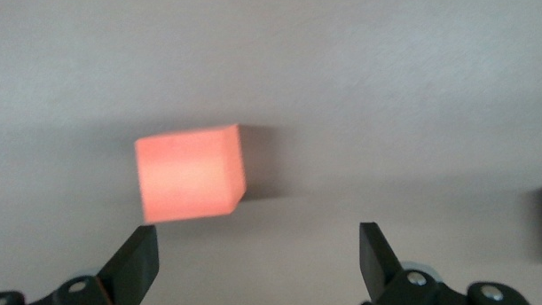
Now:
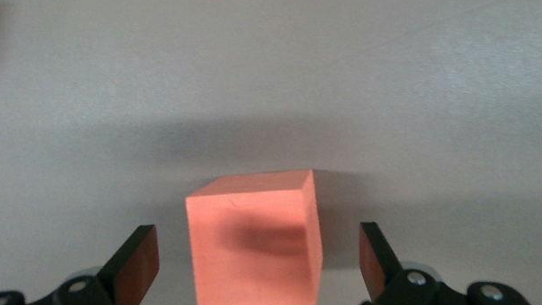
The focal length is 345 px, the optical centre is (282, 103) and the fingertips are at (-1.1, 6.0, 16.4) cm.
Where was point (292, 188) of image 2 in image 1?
[217, 130]
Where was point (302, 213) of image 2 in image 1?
[222, 148]
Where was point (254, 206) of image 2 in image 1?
[188, 143]
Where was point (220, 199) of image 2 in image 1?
[162, 140]
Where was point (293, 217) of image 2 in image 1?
[216, 150]
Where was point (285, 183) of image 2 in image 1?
[212, 130]
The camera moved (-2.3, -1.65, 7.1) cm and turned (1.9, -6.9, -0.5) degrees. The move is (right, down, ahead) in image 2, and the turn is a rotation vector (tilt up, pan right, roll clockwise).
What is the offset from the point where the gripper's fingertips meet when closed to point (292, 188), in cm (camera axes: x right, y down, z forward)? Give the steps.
In image 1: (217, 130)
Lens distortion: small
Corrected for the turn = (217, 130) rotated by (-1.9, 6.9, 0.5) degrees = (259, 141)
Shift in y = 141 − 188 = -47 px
Pixels from centre = 141 − 103 = 38 px
Depth = (focal length × move down − pixels from centre × move ahead) / shift = (345 × (-1.65) − 38 × 7.1) / (-47) = (-569.25 − 269.8) / (-47) = -839.05 / (-47) = 17.9 cm
Right of the camera = (x − centre x) × depth / focal length = (292 − 282) × 17.9 / 345 = 0.5 cm
Down from the camera = (y − centre y) × depth / focal length = (188 − 103) × 17.9 / 345 = 4.4 cm
From the fingertips = (right, down, depth) − fingertips = (0.5, 4.4, 17.9) − (-1.1, 6.0, 16.4) = (1.6, -1.6, 1.5) cm
Would closing now pinch that exact spot? no
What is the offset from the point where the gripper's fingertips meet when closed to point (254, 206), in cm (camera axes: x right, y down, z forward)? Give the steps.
In image 1: (188, 143)
Lens distortion: small
Corrected for the turn = (188, 143) rotated by (-1.9, 6.9, 0.5) degrees = (231, 153)
Shift in y = 153 − 206 = -53 px
Pixels from centre = 153 − 103 = 50 px
Depth = (focal length × move down − pixels from centre × move ahead) / shift = (345 × (-1.65) − 50 × 7.1) / (-53) = (-569.25 − 355) / (-53) = -924.25 / (-53) = 17.4 cm
Right of the camera = (x − centre x) × depth / focal length = (254 − 282) × 17.4 / 345 = -1.4 cm
Down from the camera = (y − centre y) × depth / focal length = (206 − 103) × 17.4 / 345 = 5.2 cm
From the fingertips = (right, down, depth) − fingertips = (-1.4, 5.2, 17.4) − (-1.1, 6.0, 16.4) = (-0.3, -0.8, 1.0) cm
Would closing now pinch that exact spot? maybe
